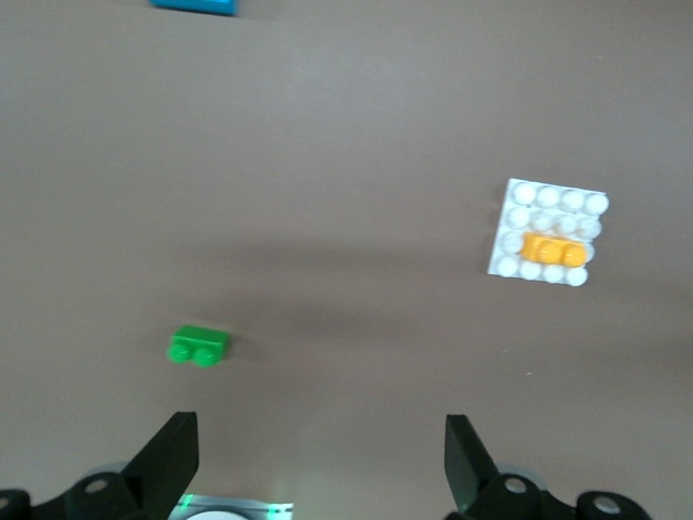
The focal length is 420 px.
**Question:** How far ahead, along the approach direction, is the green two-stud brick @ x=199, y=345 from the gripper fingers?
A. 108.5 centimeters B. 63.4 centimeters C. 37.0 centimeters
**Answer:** C

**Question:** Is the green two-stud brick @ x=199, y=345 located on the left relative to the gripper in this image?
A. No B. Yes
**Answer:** B

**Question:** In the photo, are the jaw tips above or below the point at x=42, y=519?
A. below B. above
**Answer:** B

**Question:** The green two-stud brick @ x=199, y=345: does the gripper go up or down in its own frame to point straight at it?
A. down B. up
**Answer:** A

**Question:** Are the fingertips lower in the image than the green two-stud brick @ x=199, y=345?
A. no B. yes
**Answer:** B

